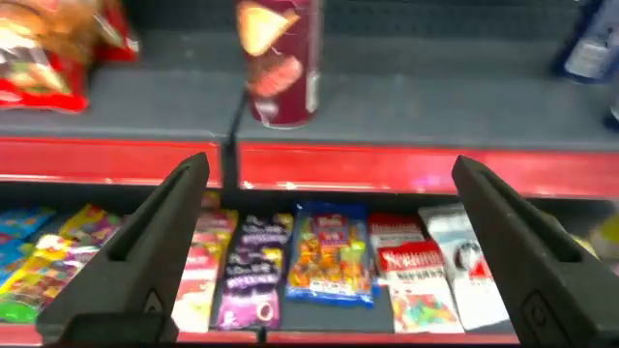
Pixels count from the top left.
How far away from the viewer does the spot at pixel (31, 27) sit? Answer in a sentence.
The camera sees the spot at pixel (31, 27) at a depth of 297mm.
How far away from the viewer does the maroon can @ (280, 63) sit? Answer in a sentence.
The camera sees the maroon can @ (280, 63) at a depth of 252mm.
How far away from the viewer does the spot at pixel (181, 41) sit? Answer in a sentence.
The camera sees the spot at pixel (181, 41) at a depth of 450mm.
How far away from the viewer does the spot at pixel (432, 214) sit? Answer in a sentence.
The camera sees the spot at pixel (432, 214) at a depth of 702mm.
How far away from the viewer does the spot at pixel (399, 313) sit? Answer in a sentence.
The camera sees the spot at pixel (399, 313) at a depth of 574mm.
